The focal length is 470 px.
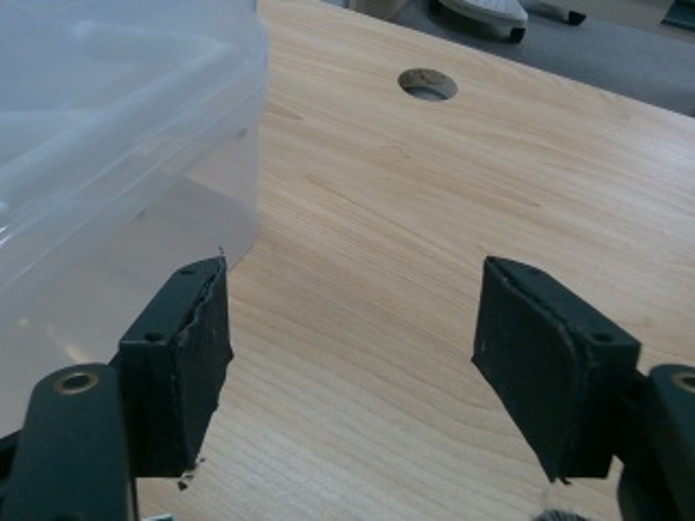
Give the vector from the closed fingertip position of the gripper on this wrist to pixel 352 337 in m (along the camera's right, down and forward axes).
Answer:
(0.002, 0.032, 0.125)

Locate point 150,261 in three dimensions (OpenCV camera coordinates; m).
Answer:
(-0.084, 0.000, 0.195)

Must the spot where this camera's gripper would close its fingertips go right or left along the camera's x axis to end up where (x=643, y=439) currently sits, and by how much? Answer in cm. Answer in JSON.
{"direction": "right", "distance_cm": 4.1}

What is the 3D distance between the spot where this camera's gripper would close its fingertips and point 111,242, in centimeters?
10.9

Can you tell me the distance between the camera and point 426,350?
239mm

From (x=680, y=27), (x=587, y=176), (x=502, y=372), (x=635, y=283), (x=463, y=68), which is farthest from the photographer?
(x=680, y=27)

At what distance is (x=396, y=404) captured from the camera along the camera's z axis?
0.219 meters

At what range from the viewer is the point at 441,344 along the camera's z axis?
242 mm

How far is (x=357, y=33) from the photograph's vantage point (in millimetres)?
444

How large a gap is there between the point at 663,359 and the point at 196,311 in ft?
0.851

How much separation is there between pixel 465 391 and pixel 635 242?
0.165 m

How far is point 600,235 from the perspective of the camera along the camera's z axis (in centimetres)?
30.7

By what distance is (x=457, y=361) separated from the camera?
0.777ft

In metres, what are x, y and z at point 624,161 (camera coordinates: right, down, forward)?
(0.203, -0.073, 0.361)

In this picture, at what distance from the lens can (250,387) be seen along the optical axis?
214mm

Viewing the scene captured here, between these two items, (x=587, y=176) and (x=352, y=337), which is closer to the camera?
(x=352, y=337)

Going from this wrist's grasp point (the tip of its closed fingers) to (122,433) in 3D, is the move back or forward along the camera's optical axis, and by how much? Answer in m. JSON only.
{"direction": "back", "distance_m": 0.058}

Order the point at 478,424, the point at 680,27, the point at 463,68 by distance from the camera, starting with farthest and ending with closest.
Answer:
the point at 680,27 → the point at 463,68 → the point at 478,424

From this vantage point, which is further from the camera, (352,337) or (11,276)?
(352,337)

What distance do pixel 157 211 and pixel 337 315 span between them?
10.4 centimetres

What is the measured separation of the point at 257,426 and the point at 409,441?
67 mm

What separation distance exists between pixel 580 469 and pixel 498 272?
0.039 meters

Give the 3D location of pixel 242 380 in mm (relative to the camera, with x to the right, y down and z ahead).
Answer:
(-49, 56, 215)

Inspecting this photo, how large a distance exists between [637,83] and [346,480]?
6.065ft

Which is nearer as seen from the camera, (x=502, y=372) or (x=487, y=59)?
(x=502, y=372)

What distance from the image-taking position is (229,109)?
0.584 ft

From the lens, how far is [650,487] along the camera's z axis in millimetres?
66
